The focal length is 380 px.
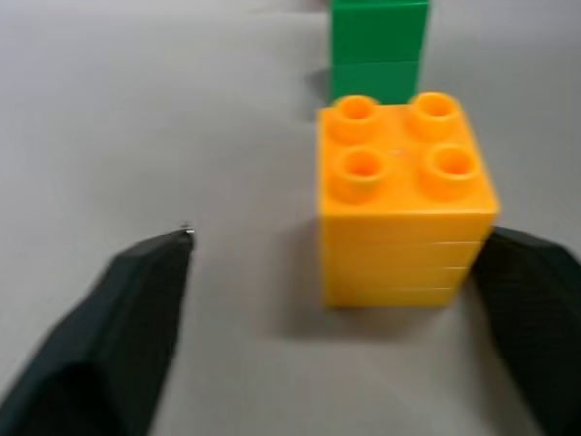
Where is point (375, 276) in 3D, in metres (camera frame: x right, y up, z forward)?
(0.018, -0.012, 0.080)

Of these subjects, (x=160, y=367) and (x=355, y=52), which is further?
(x=355, y=52)

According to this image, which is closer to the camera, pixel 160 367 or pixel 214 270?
pixel 160 367

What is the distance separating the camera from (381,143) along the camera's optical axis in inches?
3.10

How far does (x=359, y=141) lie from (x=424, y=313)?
0.04 m

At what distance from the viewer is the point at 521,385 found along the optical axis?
0.239 ft

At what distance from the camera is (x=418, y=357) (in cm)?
8.4

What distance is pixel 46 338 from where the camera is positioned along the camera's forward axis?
5.8 centimetres

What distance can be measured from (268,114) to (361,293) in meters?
0.08

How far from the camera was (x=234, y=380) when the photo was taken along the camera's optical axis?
8.3 centimetres

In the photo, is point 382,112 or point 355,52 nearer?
point 382,112

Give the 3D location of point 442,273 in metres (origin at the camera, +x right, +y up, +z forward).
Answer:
(0.031, -0.011, 0.078)

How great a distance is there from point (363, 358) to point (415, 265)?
0.03m

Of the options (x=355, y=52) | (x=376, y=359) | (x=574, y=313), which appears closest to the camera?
(x=574, y=313)

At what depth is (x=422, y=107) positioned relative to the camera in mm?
82

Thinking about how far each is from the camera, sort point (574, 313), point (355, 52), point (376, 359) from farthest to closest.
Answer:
point (355, 52) → point (376, 359) → point (574, 313)

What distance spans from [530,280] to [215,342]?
0.224ft

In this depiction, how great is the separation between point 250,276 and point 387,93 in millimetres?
82

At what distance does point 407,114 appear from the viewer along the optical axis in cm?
8.2

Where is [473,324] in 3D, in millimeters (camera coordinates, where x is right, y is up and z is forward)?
(42, -25, 87)

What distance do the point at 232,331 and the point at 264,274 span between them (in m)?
0.02

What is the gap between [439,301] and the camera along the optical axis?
8.7 cm

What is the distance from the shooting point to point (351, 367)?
8.4 centimetres
